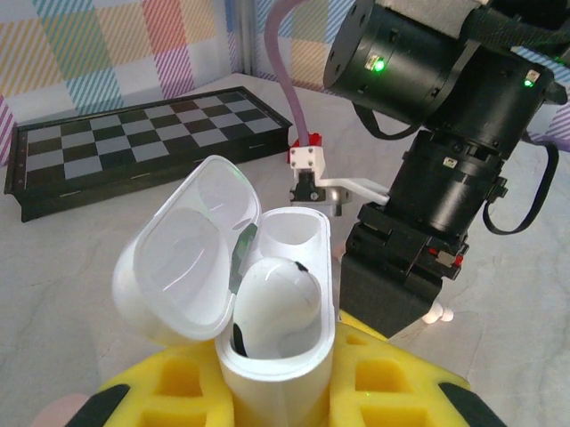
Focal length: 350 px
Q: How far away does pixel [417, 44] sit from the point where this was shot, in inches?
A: 6.8 inches
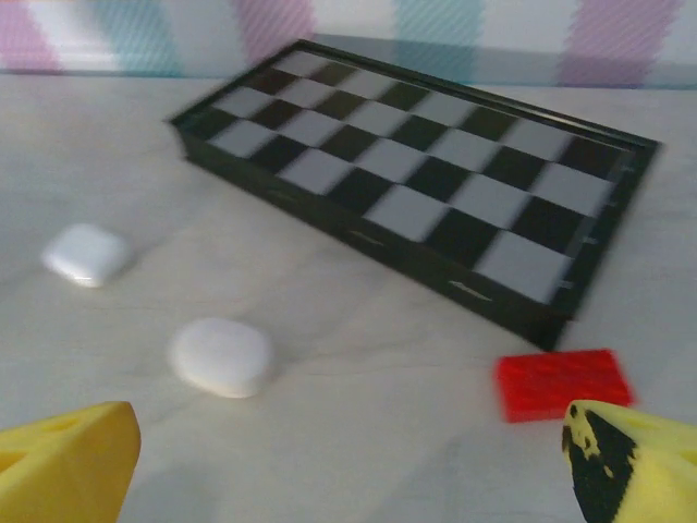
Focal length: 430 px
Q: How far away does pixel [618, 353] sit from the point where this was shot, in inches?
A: 10.1 inches
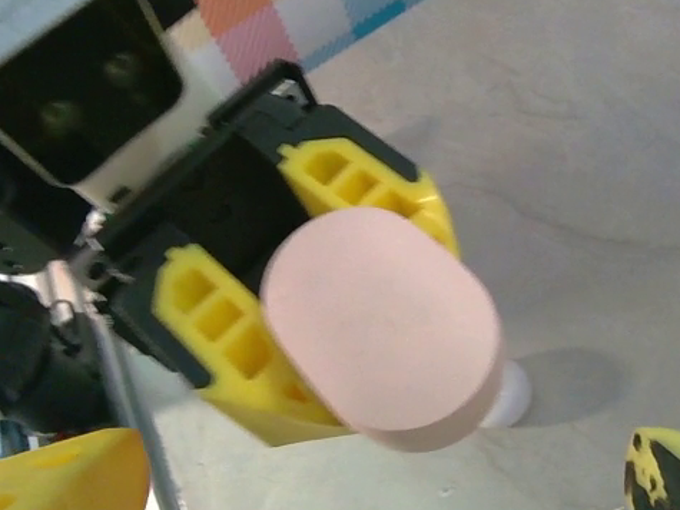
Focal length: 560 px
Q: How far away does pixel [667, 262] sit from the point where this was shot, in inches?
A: 15.6 inches
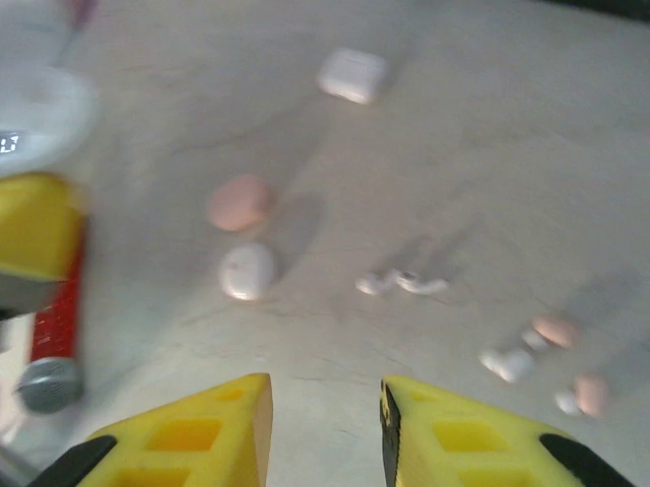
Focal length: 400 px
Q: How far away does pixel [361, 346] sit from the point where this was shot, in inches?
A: 11.4 inches
